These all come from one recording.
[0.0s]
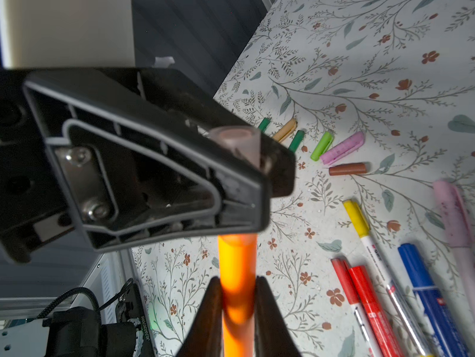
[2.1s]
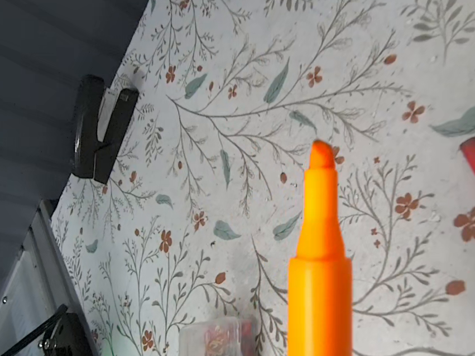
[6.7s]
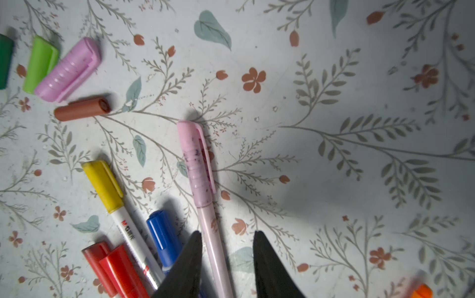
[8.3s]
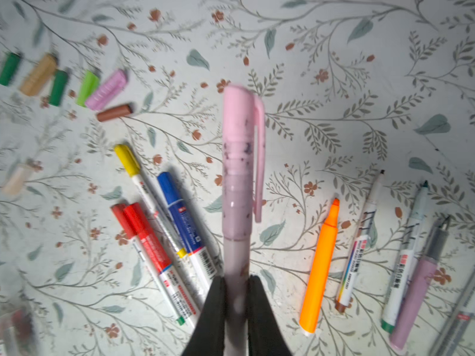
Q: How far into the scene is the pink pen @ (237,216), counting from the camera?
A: 7.8 centimetres
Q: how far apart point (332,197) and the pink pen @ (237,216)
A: 15.9 centimetres
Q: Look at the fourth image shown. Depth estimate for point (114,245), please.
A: 23.4 centimetres
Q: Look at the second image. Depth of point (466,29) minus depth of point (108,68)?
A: -39.2 centimetres
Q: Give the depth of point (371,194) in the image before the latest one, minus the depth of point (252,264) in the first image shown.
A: 3.3 centimetres
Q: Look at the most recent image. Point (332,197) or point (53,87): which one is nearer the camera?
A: point (332,197)
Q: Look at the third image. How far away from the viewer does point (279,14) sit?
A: 11.4 centimetres
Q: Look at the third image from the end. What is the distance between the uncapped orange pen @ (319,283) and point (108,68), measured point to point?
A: 55.2 centimetres
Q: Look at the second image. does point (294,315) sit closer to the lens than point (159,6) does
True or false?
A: true
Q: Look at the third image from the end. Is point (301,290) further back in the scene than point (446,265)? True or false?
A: false
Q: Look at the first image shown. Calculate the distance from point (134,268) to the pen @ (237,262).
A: 48.7 centimetres
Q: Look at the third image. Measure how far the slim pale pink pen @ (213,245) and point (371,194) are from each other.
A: 11.3 centimetres
